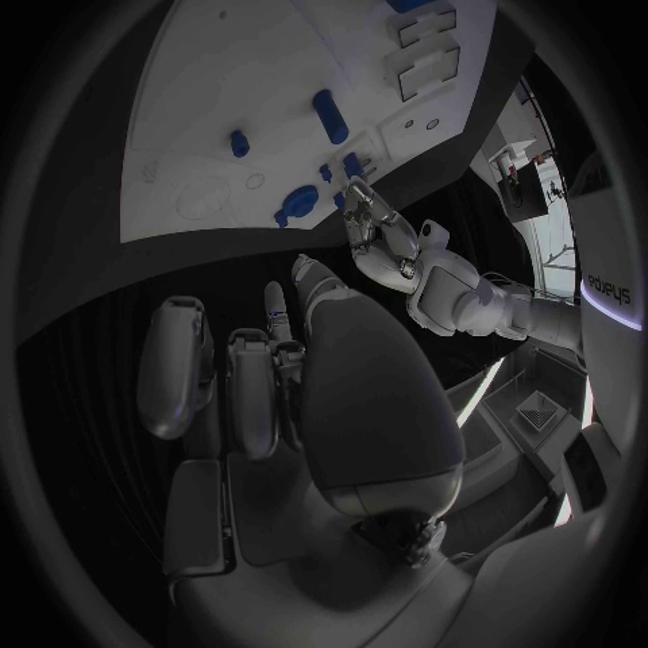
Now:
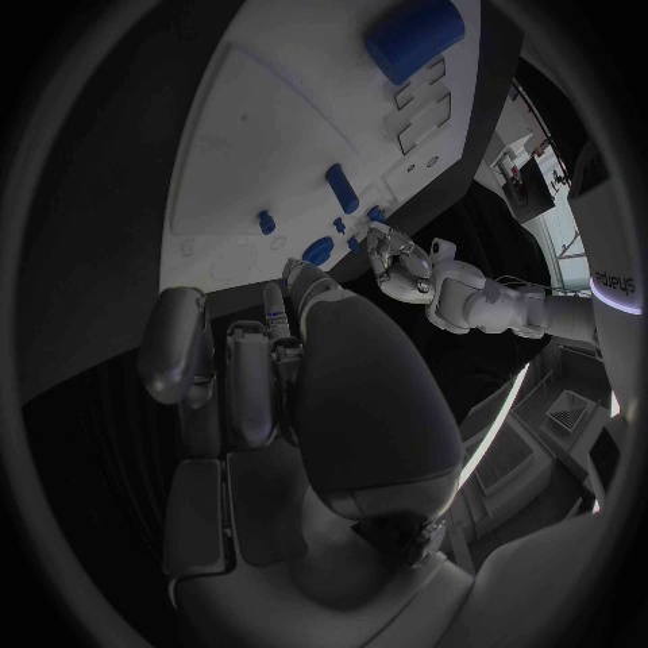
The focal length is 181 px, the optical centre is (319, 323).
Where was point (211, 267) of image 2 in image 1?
[177, 201]
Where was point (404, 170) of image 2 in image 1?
[401, 125]
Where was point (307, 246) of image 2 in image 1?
[288, 192]
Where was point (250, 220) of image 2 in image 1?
[221, 139]
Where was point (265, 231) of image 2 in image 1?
[237, 153]
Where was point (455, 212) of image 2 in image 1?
[446, 197]
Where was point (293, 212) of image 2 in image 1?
[273, 140]
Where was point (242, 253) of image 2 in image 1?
[213, 186]
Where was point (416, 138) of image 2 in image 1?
[418, 88]
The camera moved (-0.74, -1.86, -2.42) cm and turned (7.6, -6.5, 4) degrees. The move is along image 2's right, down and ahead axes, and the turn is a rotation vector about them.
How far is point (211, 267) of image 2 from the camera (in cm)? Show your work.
Match in image 1: (177, 201)
Lens distortion: too large to triangulate
Depth: about 18.7 cm
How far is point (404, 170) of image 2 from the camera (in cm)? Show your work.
Match in image 1: (401, 125)
Lens distortion: too large to triangulate
Depth: about 20.6 cm
